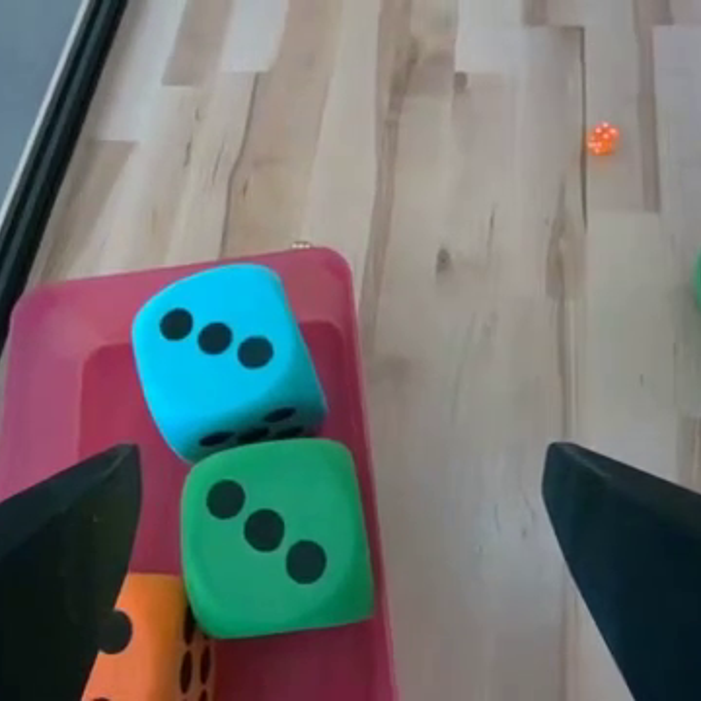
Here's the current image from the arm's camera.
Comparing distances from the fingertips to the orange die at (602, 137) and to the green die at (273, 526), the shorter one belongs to the green die.
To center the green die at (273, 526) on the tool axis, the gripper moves 0.7 inches to the left and 4.0 inches down.
